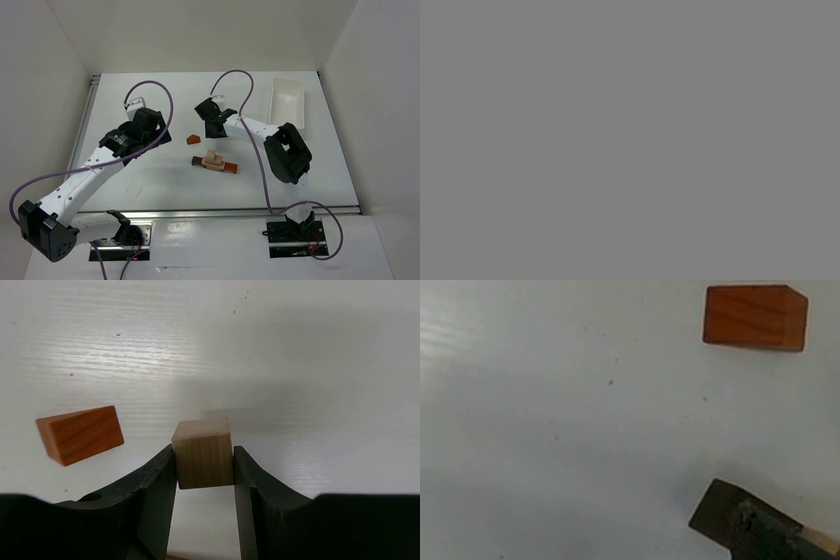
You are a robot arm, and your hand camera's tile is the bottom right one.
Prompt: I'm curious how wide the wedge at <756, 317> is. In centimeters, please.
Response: My estimate is 3.1cm.

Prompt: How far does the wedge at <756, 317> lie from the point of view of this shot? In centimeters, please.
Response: 32.7cm.

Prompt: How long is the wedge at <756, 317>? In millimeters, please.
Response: It's about 52mm long.

